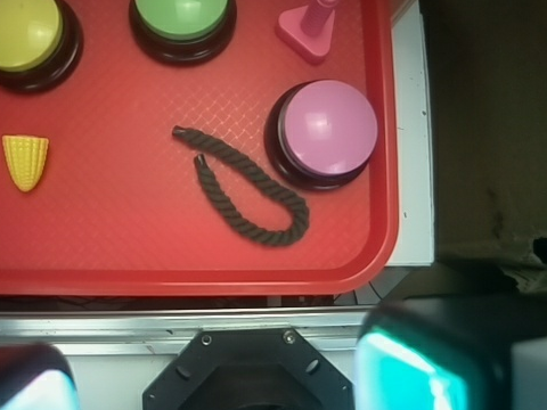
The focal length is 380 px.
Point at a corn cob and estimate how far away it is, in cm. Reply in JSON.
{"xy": [25, 162], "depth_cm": 28.4}
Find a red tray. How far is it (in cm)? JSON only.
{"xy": [160, 265], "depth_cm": 30.3}
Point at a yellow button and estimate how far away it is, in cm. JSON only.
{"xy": [17, 26], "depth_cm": 27.0}
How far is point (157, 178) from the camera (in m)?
0.307
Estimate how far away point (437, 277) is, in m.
0.317
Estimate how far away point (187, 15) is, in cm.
28.6
